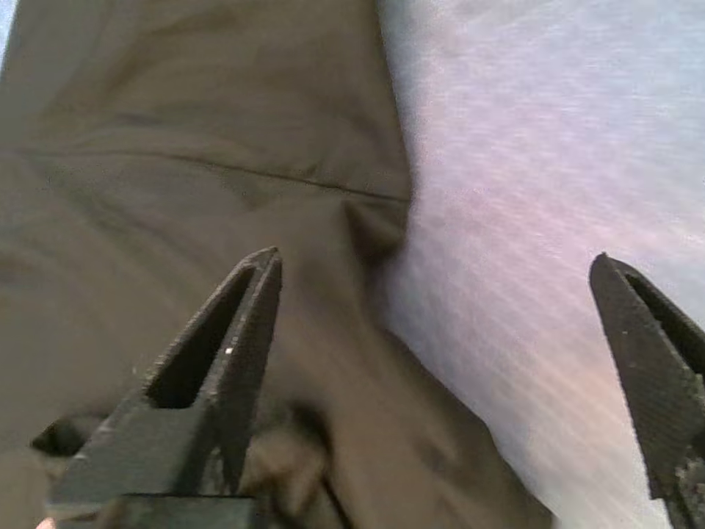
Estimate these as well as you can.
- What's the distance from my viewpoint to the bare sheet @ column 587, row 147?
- That's 137 millimeters.
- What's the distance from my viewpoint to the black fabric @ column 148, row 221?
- That's 206 millimeters.
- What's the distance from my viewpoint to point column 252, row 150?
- That's 183 millimeters.
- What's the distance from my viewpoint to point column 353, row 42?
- That's 158 millimeters.
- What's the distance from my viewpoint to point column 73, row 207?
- That's 222 millimeters.
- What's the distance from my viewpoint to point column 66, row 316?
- That's 233 millimeters.
